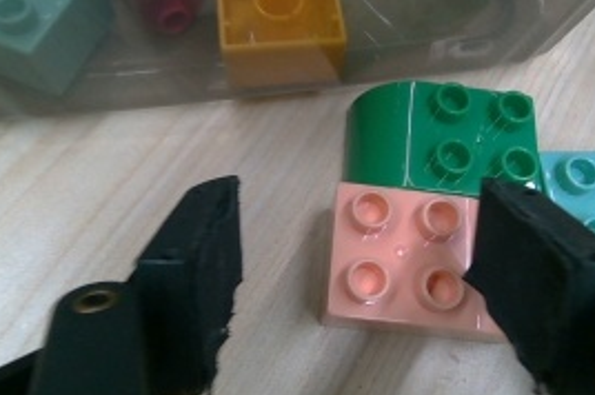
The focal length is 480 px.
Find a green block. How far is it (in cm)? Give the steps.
Position in the image: (440, 136)
Edge pixels: (350, 128), (535, 148)
Span in pixels = sqrt((535 - 350)**2 + (148 - 128)**2) = 186 px
Actual span ~ 4.9 cm
Depth = focal length * actual span / span in pixels = 480 * 4.9 / 186 = 12.6 cm
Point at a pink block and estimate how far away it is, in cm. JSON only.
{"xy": [405, 229], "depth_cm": 11.3}
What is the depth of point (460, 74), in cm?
15.2
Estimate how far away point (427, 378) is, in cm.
12.0
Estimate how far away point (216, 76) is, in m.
0.129
